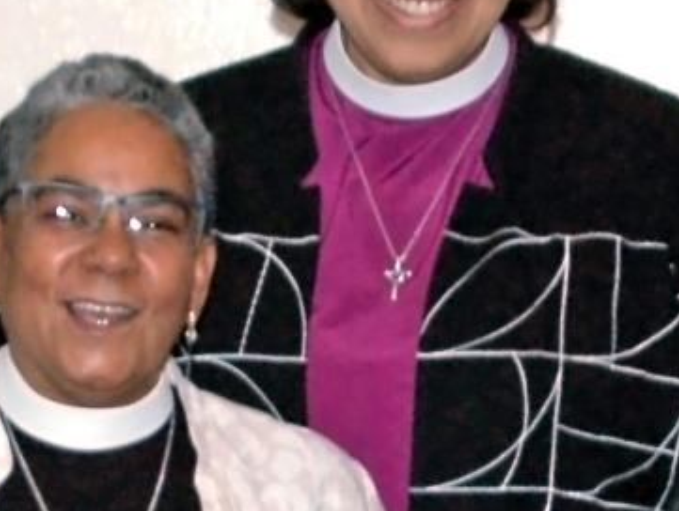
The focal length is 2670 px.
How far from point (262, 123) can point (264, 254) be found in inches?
6.8

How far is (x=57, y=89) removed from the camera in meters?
2.81

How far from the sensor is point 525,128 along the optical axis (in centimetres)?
315

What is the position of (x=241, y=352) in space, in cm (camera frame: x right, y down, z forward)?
(-11, 11, 313)

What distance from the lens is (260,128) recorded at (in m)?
3.20

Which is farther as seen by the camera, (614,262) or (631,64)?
(631,64)

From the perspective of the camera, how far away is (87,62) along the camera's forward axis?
2.84 m

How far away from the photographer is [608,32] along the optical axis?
3949 millimetres

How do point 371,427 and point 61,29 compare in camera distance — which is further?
point 61,29

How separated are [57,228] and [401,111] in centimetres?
56

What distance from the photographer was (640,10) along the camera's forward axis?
394cm

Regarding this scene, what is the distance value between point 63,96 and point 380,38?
18.1 inches

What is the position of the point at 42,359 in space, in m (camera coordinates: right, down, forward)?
(-0.31, 0.11, 2.77)

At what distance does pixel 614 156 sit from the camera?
3.14 meters

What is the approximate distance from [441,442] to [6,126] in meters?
0.63

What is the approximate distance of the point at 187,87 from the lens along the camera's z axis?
10.7ft

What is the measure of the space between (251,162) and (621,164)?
1.43ft

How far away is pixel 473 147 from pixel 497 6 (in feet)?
0.55

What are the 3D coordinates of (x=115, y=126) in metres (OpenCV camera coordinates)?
(-0.23, -0.13, 2.79)

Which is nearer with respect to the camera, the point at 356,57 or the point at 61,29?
the point at 356,57

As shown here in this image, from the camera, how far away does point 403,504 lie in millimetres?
3055
